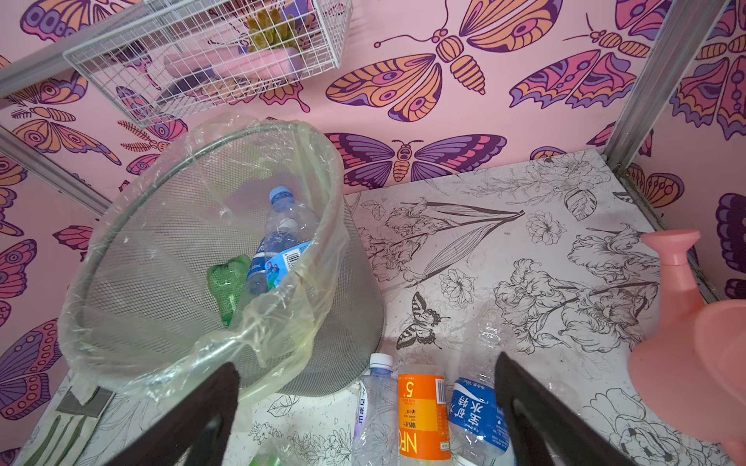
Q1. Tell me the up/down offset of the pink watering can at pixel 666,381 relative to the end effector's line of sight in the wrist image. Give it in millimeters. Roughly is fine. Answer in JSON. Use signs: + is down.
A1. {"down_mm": 156}

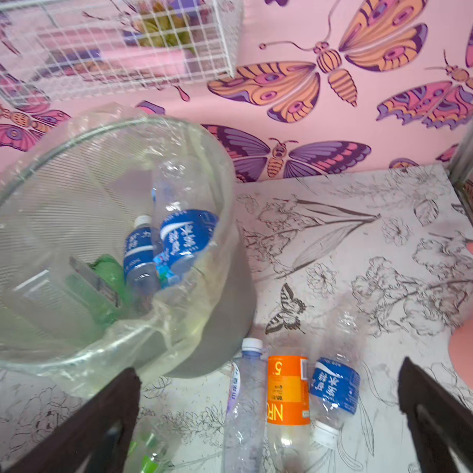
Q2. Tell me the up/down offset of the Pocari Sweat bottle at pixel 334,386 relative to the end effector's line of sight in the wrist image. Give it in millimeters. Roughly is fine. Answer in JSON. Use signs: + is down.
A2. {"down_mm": 233}

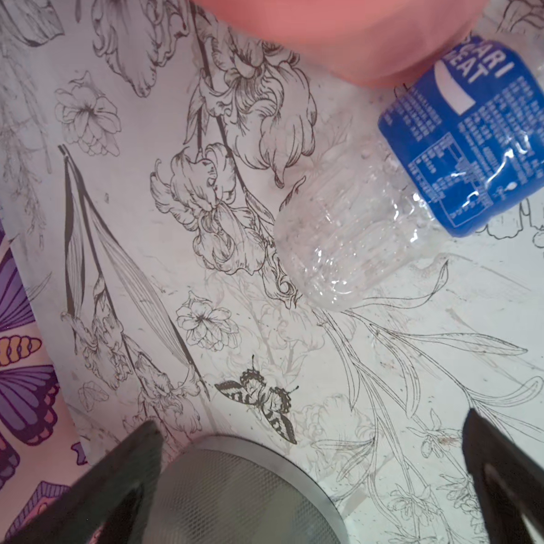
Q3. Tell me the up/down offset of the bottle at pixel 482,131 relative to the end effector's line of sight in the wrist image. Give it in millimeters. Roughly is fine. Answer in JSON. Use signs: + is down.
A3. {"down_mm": -77}

